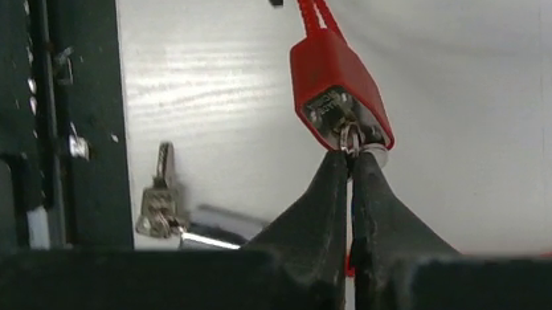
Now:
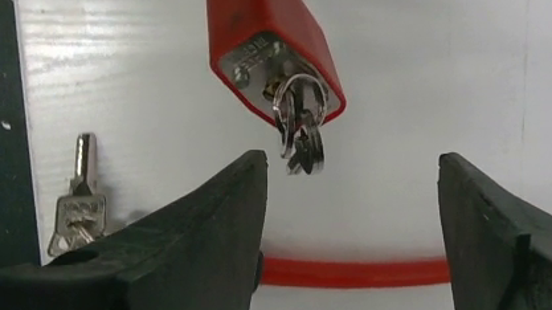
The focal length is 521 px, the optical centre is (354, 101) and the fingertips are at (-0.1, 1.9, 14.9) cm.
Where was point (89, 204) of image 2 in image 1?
[165, 195]
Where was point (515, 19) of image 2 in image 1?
[531, 42]
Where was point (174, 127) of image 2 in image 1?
[229, 137]
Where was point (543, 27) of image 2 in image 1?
out of view
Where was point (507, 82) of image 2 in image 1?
[528, 102]
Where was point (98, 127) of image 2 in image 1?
[174, 137]
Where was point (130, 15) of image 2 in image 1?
[198, 53]
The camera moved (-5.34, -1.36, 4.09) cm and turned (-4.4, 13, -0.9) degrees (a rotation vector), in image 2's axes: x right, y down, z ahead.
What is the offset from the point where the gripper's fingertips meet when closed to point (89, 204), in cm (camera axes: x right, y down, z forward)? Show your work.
In image 1: (165, 195)
Lens distortion: small
With the camera's turn undone = (165, 195) rotated by (4.4, -13, 0.9) degrees = (18, 158)
Parallax in x = 18 − 89 = -71 px
Pixels from centre = 18 − 354 = -336 px
Depth = (focal length × move right − pixels from centre × move ahead) ÷ parallax = (521 × (-5.34) − (-336) × 4.09) ÷ (-71) = (-2782.14 − (-1374.24)) ÷ (-71) = -1407.9 ÷ (-71) = 19.8 cm
Right of the camera = (x − centre x) × depth ÷ focal length = (89 − 354) × 19.8 ÷ 521 = -10.1 cm
Down from the camera = (y − centre y) × depth ÷ focal length = (204 − 101) × 19.8 ÷ 521 = 3.9 cm
From the fingertips = (right, down, depth) − fingertips = (-10.1, 3.9, 19.8) − (-0.1, 1.9, 14.9) = (-10.0, 2.0, 4.9) cm
If I closed now, would that point be between the fingertips? no
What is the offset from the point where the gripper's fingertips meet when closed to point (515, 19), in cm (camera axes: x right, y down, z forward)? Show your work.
In image 1: (531, 42)
Lens distortion: small
With the camera's turn undone = (531, 42) rotated by (4.4, -13, 0.9) degrees = (409, 7)
Parallax in x = 409 − 515 = -106 px
Pixels from centre = 409 − 354 = 55 px
Depth = (focal length × move right − pixels from centre × move ahead) ÷ parallax = (521 × (-5.34) − 55 × 4.09) ÷ (-106) = (-2782.14 − 224.95) ÷ (-106) = -3007.09 ÷ (-106) = 28.4 cm
Right of the camera = (x − centre x) × depth ÷ focal length = (515 − 354) × 28.4 ÷ 521 = 8.8 cm
Down from the camera = (y − centre y) × depth ÷ focal length = (19 − 101) × 28.4 ÷ 521 = -4.5 cm
From the fingertips = (right, down, depth) − fingertips = (8.8, -4.5, 28.4) − (-0.1, 1.9, 14.9) = (8.9, -6.4, 13.5) cm
If I closed now, would that point be between the fingertips? no
